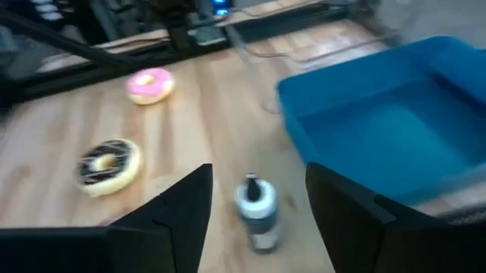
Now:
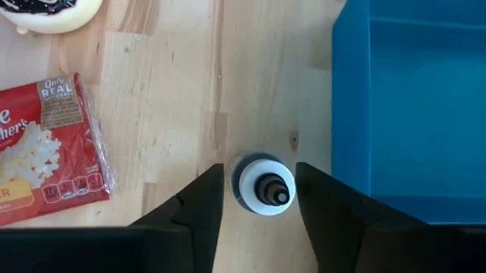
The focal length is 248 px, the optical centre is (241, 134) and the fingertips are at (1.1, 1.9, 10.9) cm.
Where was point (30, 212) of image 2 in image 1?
out of view
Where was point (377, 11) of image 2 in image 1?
[299, 110]
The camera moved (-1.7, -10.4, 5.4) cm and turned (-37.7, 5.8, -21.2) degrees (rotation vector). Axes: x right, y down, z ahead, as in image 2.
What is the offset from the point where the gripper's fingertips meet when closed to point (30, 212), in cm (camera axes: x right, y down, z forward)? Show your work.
In image 1: out of view, so can't triangulate
Depth by eye ≈ 18.4 cm
Right of the camera ≈ -15.9 cm
Down from the camera ≈ 5.9 cm
From the fingertips = (right, down, depth) - fingertips = (-15.9, 5.9, 18.4) - (1.1, 1.9, 10.9) = (-17.0, 4.0, 7.5) cm
Is that point where the fingertips would close? no
